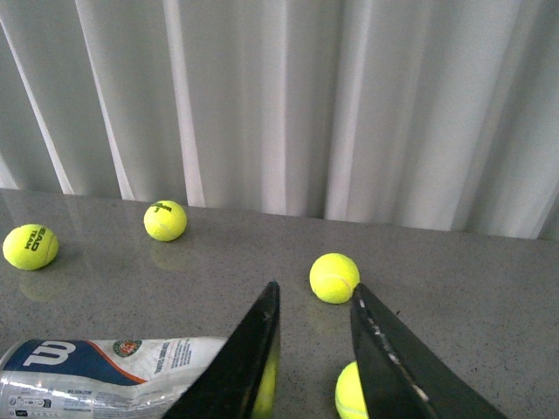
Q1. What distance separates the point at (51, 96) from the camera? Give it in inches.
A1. About 24.3 in.

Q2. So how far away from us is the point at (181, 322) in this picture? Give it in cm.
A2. The depth is 44.6 cm.

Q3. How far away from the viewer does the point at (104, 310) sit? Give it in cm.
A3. The depth is 46.2 cm.

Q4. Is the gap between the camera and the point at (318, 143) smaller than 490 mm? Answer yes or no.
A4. no

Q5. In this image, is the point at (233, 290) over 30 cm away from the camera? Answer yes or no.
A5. yes

